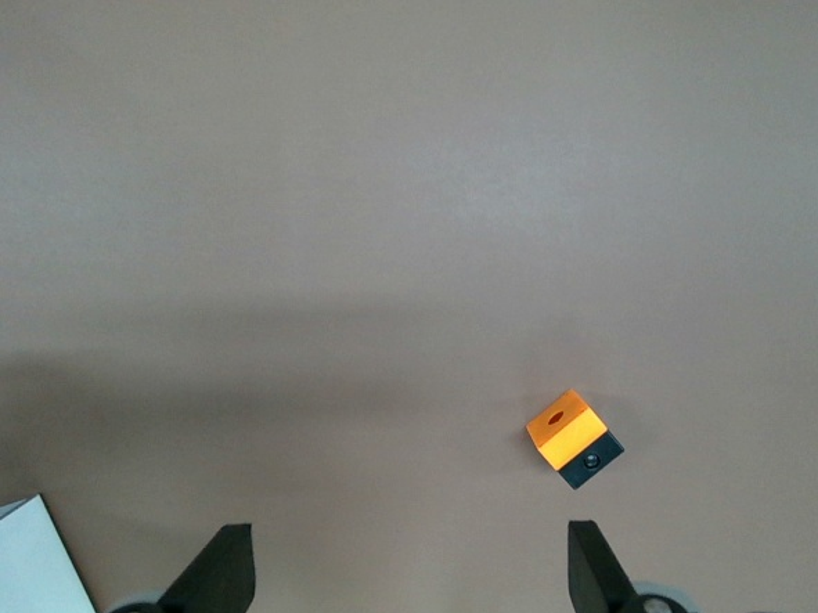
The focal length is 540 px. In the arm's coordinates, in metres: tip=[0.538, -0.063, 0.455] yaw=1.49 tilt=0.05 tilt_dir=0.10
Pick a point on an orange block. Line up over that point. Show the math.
Orange block: pixel (570, 436)
Going straight down, the gripper lands at: (428, 320)
Gap right in the image ≈ 0.150 m
Gap up in the image ≈ -0.117 m
Image right, in the arm's axes = (cos(yaw), sin(yaw)) = (cos(1.49), sin(1.49)) = (0.081, 0.997)
Image up, in the arm's axes = (-sin(yaw), cos(yaw)) = (-0.997, 0.081)
Move = gap right × image right + gap up × image up = 0.150 × (0.081, 0.997) + (-0.117) × (-0.997, 0.081) = (0.129, 0.140) m
New position = tip + move = (0.538, -0.063) + (0.129, 0.140) = (0.667, 0.077) m
Length of the move = √(0.129² + 0.140²) = 0.190 m
Lined up to begin with (within 0.02 m)? 0.190 ≥ 0.02, so no
